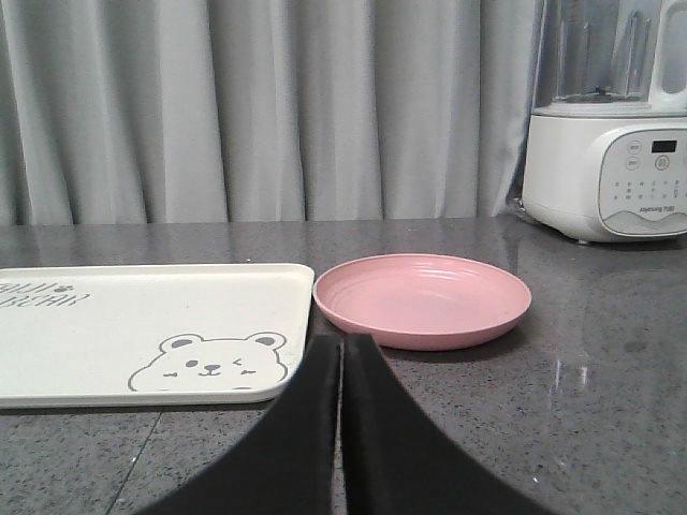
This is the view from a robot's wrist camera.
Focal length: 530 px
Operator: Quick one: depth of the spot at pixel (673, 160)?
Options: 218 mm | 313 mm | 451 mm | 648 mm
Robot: 648 mm
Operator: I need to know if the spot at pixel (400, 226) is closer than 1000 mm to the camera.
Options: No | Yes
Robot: Yes
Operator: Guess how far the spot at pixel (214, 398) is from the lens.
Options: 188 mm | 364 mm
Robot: 364 mm
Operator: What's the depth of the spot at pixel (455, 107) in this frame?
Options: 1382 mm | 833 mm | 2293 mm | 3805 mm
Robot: 833 mm
